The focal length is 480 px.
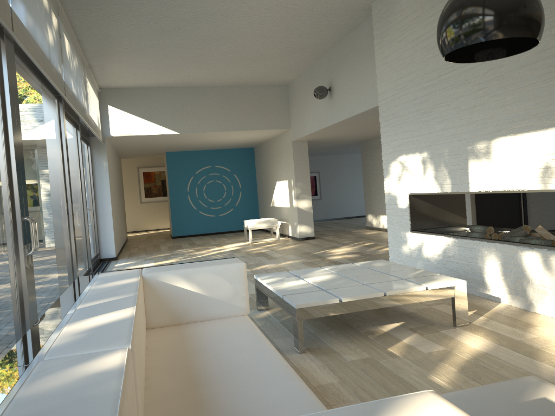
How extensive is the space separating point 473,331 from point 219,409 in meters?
2.25

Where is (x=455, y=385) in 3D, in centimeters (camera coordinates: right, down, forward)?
(87, 90, 235)

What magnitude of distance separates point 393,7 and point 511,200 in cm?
404

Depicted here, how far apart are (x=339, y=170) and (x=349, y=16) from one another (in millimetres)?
8812

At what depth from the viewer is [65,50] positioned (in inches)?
197

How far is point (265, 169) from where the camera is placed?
11.7m

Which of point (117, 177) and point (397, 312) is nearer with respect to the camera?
point (397, 312)

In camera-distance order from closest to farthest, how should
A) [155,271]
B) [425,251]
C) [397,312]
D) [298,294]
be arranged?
[155,271]
[298,294]
[397,312]
[425,251]

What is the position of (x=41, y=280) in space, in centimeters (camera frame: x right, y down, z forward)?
(-168, 56, 342)

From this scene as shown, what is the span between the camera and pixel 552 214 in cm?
766

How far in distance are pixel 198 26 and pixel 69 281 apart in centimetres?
328

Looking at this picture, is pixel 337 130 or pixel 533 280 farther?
pixel 337 130

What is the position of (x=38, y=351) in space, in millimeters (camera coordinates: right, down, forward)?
(-633, 396, 1273)

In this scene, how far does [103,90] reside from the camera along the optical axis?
8.48 m

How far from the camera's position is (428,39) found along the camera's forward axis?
444 cm

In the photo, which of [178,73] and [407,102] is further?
[178,73]

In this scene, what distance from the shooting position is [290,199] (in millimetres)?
9808

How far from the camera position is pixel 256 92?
9.19 meters

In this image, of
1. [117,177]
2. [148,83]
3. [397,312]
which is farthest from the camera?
[117,177]

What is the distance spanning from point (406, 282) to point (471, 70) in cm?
185

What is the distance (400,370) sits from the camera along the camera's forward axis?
8.51 ft

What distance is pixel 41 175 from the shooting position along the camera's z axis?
12.2ft

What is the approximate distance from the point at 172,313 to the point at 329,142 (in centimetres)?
810
